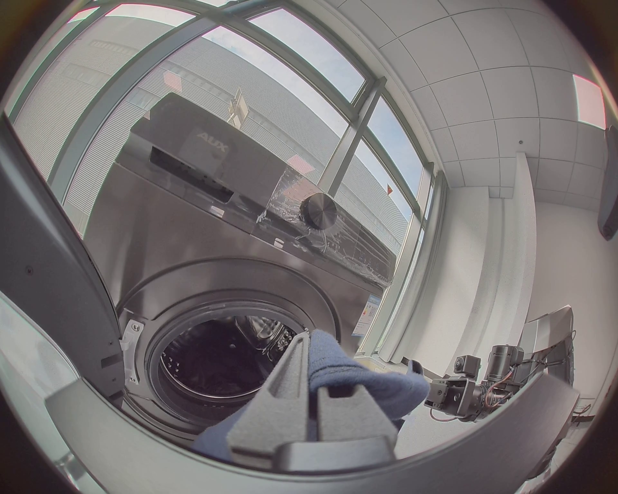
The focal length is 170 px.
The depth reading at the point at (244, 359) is 47 centimeters.
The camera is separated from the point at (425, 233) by 201 centimeters.
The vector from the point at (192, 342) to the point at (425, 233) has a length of 259 centimeters.
